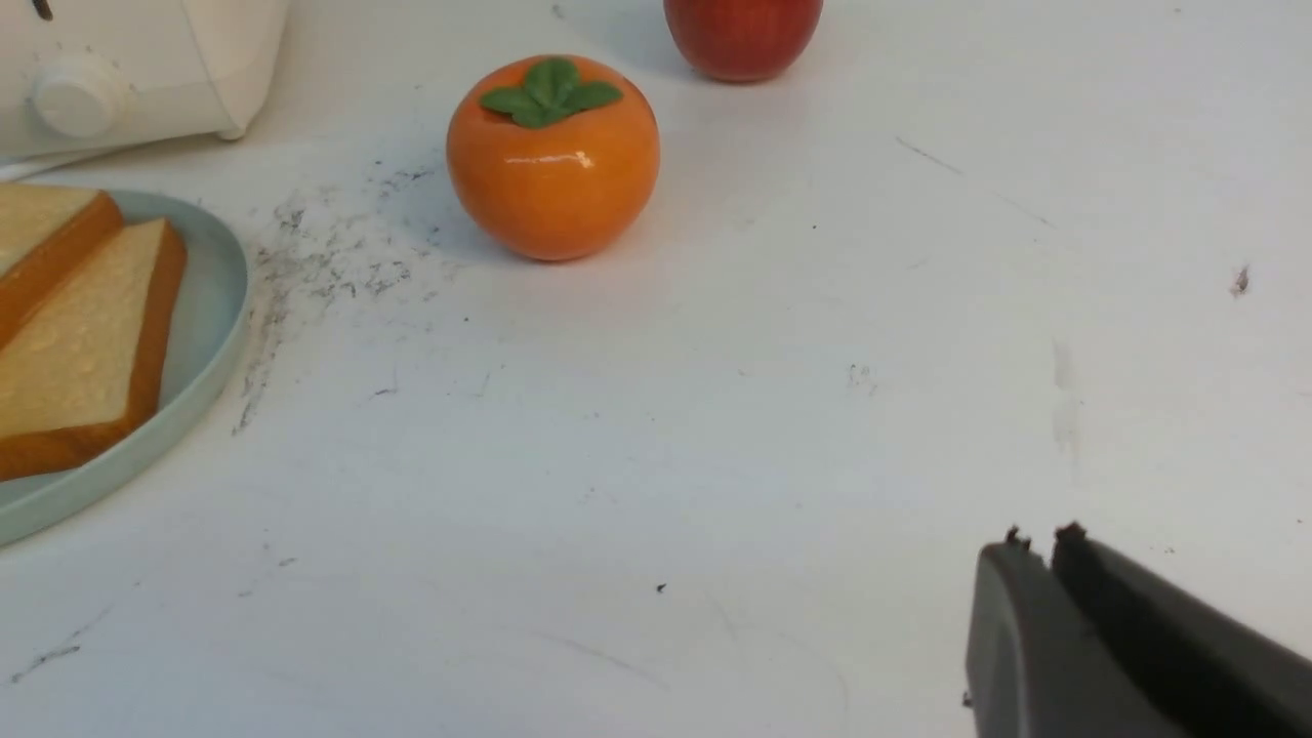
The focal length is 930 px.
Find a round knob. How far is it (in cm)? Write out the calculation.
Pixel: (79, 88)
Edges: (78, 56), (78, 137)
Size in pixels = 137 - 56 = 81 px
True size ≈ 3.3 cm
Distance = focal length * true size / size in pixels = 930 * 3.3 / 81 = 37.9 cm
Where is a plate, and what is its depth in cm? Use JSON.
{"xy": [43, 498], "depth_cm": 27.2}
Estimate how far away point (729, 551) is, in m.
0.266
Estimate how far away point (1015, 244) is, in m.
0.368
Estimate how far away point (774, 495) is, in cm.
28.0
